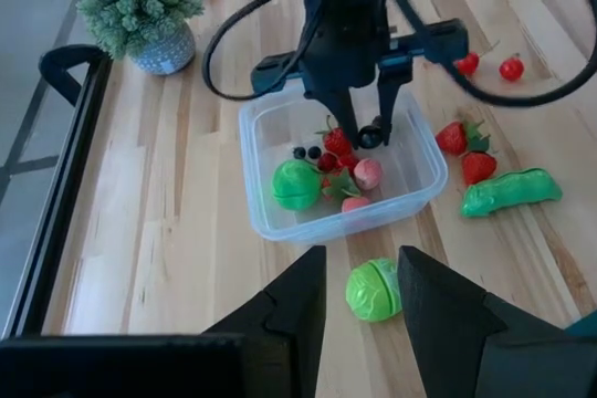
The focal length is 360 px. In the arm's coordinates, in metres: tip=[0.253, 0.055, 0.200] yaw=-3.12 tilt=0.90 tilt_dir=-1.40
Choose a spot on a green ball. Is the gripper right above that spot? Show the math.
Green ball: pixel (372, 285)
Going straight down, the gripper lands at: (398, 361)
Error right in the picture ≈ -0.016 m
Error up in the picture ≈ 0.051 m
Picture right, in the arm's axes = (cos(yaw), sin(yaw)) = (cos(-3.12), sin(-3.12)) = (-1.000, -0.022)
Picture up, in the arm's axes = (-sin(yaw), cos(yaw)) = (0.022, -1.000)
Move = error right × picture right + error up × picture up = -0.016 × (-1.000, -0.022) + 0.051 × (0.022, -1.000) = (0.017, -0.051) m
Goal = tip + move = (0.253, 0.055) + (0.017, -0.051) = (0.270, 0.004) m
Distance to move = √(0.017² + (-0.051)²) = 0.054 m
Lined up (within 0.02 m)? 0.054 ≥ 0.02, so no
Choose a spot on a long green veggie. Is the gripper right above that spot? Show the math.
Long green veggie: pixel (522, 187)
Going straight down, the gripper lands at: (398, 361)
Error right in the picture ≈ 0.124 m
Error up in the picture ≈ 0.138 m
Picture right, in the arm's axes = (cos(yaw), sin(yaw)) = (cos(-3.12), sin(-3.12)) = (-1.000, -0.022)
Picture up, in the arm's axes = (-sin(yaw), cos(yaw)) = (0.022, -1.000)
Move = error right × picture right + error up × picture up = 0.124 × (-1.000, -0.022) + 0.138 × (0.022, -1.000) = (-0.121, -0.141) m
Goal = tip + move = (0.253, 0.055) + (-0.121, -0.141) = (0.132, -0.086) m
Distance to move = √((-0.121)² + (-0.141)²) = 0.186 m
Lined up (within 0.02 m)? 0.186 ≥ 0.02, so no
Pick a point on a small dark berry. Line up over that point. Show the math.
Small dark berry: pixel (315, 150)
Going straight down, the gripper lands at: (398, 361)
Error right in the picture ≈ -0.070 m
Error up in the picture ≈ 0.208 m
Picture right, in the arm's axes = (cos(yaw), sin(yaw)) = (cos(-3.12), sin(-3.12)) = (-1.000, -0.022)
Picture up, in the arm's axes = (-sin(yaw), cos(yaw)) = (0.022, -1.000)
Move = error right × picture right + error up × picture up = -0.070 × (-1.000, -0.022) + 0.208 × (0.022, -1.000) = (0.075, -0.206) m
Goal = tip + move = (0.253, 0.055) + (0.075, -0.206) = (0.328, -0.151) m
Distance to move = √(0.075² + (-0.206)²) = 0.219 m
Already lined up (within 0.02 m)? 0.219 ≥ 0.02, so no
